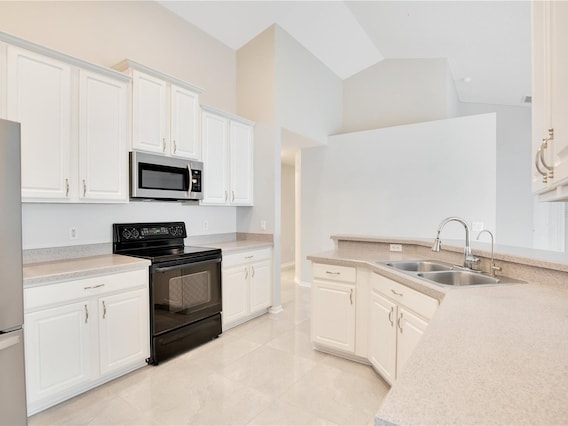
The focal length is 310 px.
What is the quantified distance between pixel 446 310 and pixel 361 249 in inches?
76.0

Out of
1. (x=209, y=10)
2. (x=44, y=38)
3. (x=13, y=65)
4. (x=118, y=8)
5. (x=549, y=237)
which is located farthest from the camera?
(x=549, y=237)

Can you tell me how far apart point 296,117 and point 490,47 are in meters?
2.86

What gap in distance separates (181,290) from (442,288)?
214cm

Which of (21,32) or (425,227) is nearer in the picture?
(21,32)

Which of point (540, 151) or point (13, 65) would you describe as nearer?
point (540, 151)

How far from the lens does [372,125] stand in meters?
5.71

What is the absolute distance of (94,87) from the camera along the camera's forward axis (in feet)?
8.14

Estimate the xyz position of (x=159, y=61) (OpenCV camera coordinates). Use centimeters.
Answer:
(-137, -166, 342)

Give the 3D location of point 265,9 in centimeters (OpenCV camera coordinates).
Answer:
(-23, -251, 386)

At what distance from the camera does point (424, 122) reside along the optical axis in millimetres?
4834

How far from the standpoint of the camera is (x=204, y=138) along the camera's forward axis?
3527 millimetres

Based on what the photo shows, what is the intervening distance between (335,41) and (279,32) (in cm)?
112

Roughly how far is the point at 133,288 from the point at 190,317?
66cm

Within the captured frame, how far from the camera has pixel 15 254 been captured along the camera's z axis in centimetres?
164

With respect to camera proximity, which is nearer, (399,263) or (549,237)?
(399,263)

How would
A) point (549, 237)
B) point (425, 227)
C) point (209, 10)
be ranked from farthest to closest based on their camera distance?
1. point (549, 237)
2. point (425, 227)
3. point (209, 10)

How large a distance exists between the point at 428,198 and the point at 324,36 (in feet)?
9.38

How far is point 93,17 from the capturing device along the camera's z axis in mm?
2805

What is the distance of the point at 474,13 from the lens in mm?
3763

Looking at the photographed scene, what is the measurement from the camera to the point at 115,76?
2.60 metres

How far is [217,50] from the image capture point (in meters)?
4.14

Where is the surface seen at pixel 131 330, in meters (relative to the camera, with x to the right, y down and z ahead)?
(-1.20, 0.93, 2.45)
